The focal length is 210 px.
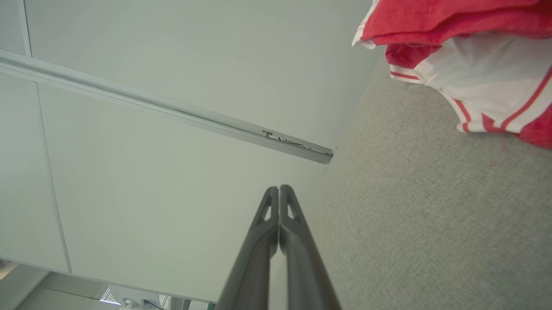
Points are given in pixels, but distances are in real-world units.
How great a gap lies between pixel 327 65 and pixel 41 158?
1098 mm

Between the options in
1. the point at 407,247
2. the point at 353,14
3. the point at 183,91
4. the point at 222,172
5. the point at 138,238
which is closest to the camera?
the point at 407,247

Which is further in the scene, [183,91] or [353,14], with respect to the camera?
[183,91]

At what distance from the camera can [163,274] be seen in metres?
1.080

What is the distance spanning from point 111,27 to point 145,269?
1.047 m

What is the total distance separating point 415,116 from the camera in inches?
8.86

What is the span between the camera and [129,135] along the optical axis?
74.5 cm

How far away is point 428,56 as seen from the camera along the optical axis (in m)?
0.208

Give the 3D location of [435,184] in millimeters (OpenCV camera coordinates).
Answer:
(139, 12, 178)

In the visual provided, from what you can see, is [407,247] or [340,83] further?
[340,83]

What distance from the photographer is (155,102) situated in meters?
0.692

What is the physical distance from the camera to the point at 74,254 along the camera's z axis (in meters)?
1.014

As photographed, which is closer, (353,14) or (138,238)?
(353,14)

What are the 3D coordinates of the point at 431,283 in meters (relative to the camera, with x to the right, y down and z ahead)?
(0.122, 0.087, 0.157)

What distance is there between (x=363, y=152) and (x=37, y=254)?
5.158 feet

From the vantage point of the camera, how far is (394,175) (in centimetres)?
23.0

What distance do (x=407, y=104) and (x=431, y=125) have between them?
0.181 ft

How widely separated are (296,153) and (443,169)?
624mm

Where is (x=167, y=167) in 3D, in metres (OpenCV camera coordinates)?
(-0.402, -0.010, 0.806)

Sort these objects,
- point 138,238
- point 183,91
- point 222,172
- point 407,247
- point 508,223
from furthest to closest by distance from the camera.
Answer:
1. point 138,238
2. point 222,172
3. point 183,91
4. point 407,247
5. point 508,223

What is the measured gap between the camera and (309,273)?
2.36 inches

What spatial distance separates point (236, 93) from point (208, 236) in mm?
647

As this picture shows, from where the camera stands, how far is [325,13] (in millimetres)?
588
